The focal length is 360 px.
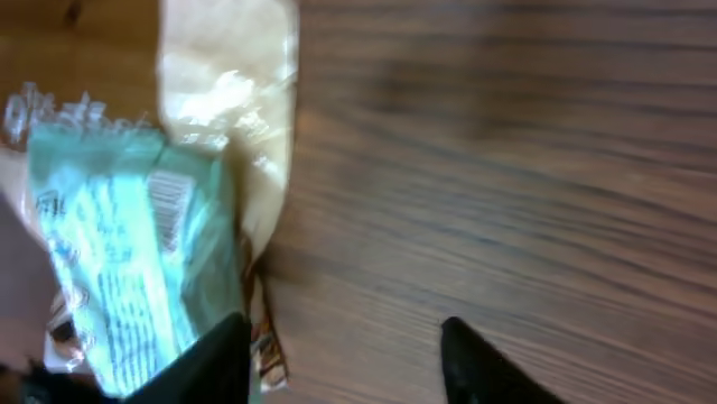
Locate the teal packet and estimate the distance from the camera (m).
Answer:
[123, 247], 0.125 m

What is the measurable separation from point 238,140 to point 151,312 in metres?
0.071

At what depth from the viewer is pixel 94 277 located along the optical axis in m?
0.133

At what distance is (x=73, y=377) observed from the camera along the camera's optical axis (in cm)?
39.6

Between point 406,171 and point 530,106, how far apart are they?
0.144 ft

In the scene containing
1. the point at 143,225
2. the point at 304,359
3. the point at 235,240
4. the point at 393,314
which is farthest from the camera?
the point at 304,359

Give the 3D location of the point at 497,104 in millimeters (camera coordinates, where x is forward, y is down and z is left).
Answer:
(107, -28, -42)

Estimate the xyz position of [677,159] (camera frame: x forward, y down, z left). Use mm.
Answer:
(99, -11, -89)

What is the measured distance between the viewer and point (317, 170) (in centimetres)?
14.1

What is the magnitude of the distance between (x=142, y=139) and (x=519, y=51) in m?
0.124

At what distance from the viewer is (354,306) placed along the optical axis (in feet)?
0.578

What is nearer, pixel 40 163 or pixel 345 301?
pixel 40 163

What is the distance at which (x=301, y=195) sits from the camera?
5.93 inches

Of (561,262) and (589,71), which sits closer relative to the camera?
(589,71)

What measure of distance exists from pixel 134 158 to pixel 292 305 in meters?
0.109

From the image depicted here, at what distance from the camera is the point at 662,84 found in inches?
3.60

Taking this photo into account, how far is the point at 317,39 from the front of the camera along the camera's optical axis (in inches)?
4.53

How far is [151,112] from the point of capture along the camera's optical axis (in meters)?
0.125
